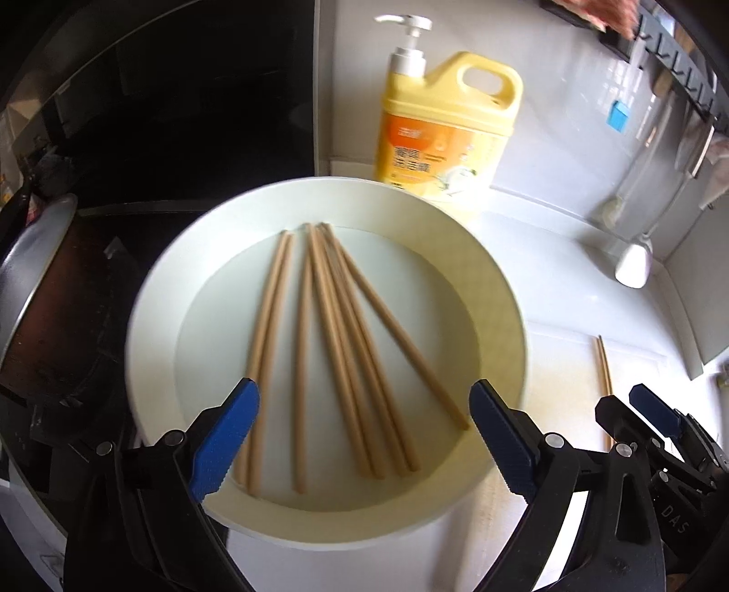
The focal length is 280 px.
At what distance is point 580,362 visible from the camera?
233 mm

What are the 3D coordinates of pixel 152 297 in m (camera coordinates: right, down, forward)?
(-0.164, -0.006, 0.171)

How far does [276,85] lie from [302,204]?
0.438ft

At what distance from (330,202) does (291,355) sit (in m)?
0.15

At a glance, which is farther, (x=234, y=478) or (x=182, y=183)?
(x=182, y=183)

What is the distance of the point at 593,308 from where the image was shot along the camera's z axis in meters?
0.29

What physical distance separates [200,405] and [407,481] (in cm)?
16.1

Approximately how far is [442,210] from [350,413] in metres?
0.18

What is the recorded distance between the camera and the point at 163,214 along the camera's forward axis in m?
0.33

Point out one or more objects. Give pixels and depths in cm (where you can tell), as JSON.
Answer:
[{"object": "round white basin", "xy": [151, 291], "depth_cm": 17.0}, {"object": "pot lid", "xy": [28, 282]}]

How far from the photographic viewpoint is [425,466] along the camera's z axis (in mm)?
169

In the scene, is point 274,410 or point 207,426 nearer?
point 207,426

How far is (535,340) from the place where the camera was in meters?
0.25

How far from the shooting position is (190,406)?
0.571 ft

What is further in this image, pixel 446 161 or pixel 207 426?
pixel 446 161

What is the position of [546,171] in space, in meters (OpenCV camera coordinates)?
(0.264, -0.194, 0.310)

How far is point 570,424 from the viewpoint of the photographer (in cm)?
19.6

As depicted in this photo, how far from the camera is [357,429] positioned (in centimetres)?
18.0
